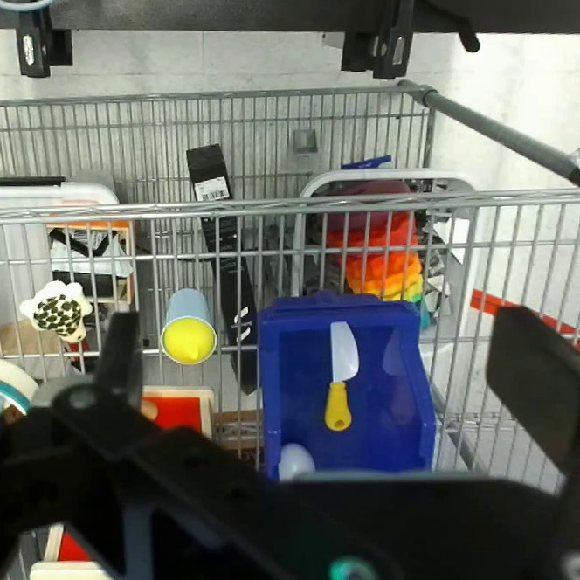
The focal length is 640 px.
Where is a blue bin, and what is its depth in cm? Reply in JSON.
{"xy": [388, 441], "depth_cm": 60.0}
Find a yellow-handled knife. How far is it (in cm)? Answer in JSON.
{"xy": [345, 349], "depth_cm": 62.4}
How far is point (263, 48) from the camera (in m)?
1.199
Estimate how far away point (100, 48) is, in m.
1.194
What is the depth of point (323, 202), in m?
0.609
